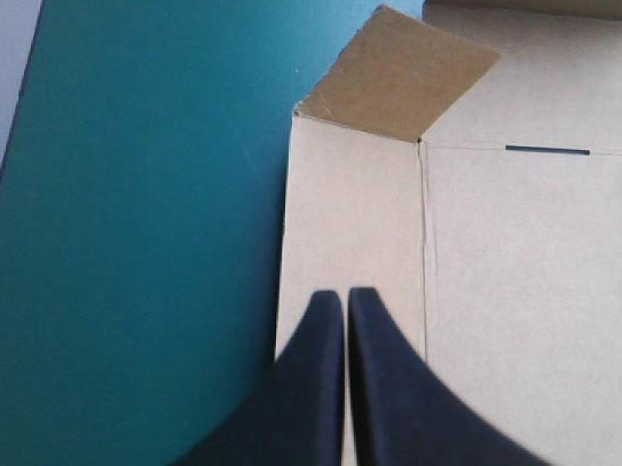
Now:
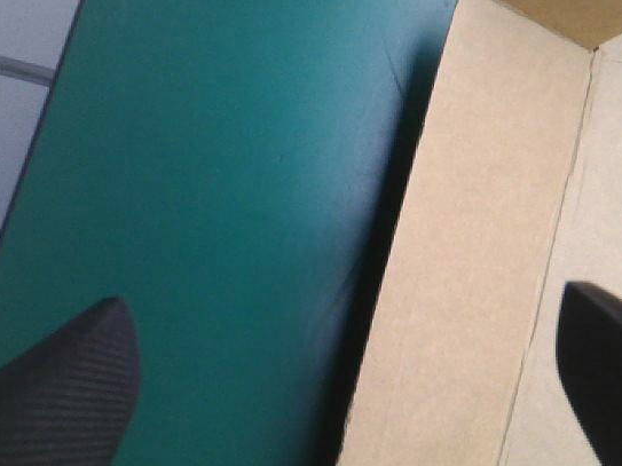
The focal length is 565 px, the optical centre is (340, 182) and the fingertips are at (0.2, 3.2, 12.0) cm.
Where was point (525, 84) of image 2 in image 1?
[365, 178]
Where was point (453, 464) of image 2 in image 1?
out of view
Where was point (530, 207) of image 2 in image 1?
[396, 275]
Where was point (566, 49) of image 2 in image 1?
[393, 146]
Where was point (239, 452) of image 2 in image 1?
out of view
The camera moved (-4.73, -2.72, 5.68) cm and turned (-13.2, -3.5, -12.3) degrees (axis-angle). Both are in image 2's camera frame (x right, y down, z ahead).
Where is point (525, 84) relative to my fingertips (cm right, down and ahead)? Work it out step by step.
In image 1: (365, 178)
Lens distortion: small
With the camera's turn undone = (365, 178) rotated by (13.2, 3.5, 12.3) degrees = (415, 55)
Shift in x = 415 − 525 = -110 px
Pixels from centre = 415 − 340 = 75 px
Depth = (focal length × move right − pixels from centre × move ahead) ÷ shift = (565 × (-4.73) − 75 × 5.68) ÷ (-110) = (-2672.45 − 426) ÷ (-110) = -3098.45 ÷ (-110) = 28.2 cm
Right of the camera = (x − centre x) × depth ÷ focal length = (525 − 340) × 28.2 ÷ 565 = 9.2 cm
Down from the camera = (y − centre y) × depth ÷ focal length = (84 − 182) × 28.2 ÷ 565 = -4.9 cm
From the fingertips = (right, down, depth) − fingertips = (9.2, -4.9, 28.2) − (0.2, 3.2, 12.0) = (9.0, -8.1, 16.2) cm
Between the fingers? no
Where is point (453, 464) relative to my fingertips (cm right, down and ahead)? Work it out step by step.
In image 1: out of view, so can't triangulate
Depth ≈ 28.3 cm
Right of the camera = (x − centre x) × depth ÷ focal length = (453 − 340) × 28.3 ÷ 565 = 5.7 cm
Down from the camera = (y − centre y) × depth ÷ focal length = (464 − 182) × 28.3 ÷ 565 = 14.1 cm
From the fingertips = (right, down, depth) − fingertips = (5.7, 14.1, 28.3) − (0.2, 3.2, 12.0) = (5.5, 10.9, 16.3) cm
Between the fingers? no
